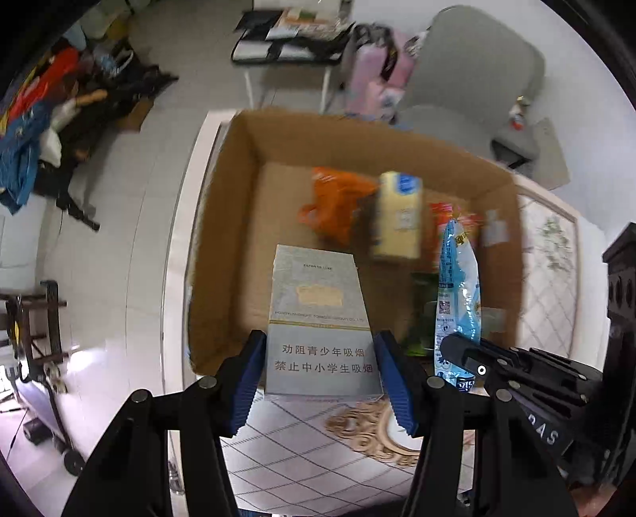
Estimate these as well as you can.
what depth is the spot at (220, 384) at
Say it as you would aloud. Eight centimetres
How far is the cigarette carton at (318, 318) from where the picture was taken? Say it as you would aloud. Thirteen centimetres
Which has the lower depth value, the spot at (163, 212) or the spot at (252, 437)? The spot at (252, 437)
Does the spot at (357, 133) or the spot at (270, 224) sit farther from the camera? The spot at (270, 224)
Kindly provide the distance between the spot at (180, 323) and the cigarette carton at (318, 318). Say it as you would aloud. Twenty-six centimetres
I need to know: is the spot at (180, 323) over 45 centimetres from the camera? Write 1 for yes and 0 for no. 0
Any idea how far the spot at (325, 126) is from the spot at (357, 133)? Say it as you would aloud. Three centimetres
